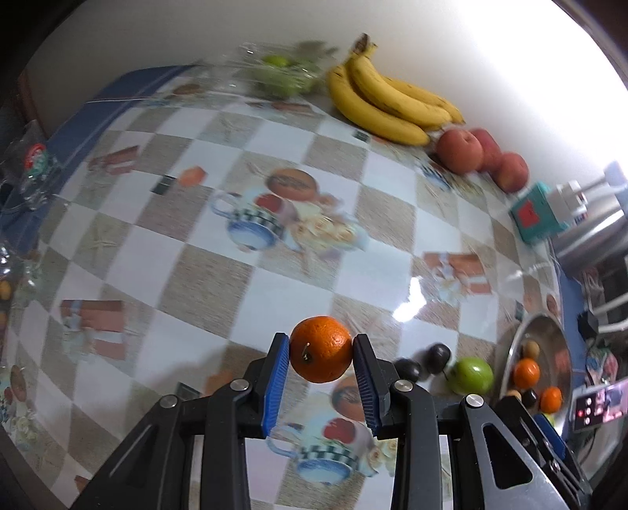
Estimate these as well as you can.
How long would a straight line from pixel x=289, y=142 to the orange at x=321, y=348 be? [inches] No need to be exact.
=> 9
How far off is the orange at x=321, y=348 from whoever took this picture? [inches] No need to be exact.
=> 4
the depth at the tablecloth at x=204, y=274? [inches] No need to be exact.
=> 7
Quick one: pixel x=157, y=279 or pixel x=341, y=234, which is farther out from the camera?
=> pixel x=341, y=234
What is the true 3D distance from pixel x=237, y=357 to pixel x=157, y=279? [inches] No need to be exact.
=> 4
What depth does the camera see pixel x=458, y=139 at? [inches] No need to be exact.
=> 10
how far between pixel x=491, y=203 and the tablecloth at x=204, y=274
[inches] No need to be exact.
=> 16
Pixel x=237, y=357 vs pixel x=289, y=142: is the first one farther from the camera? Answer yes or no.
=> no
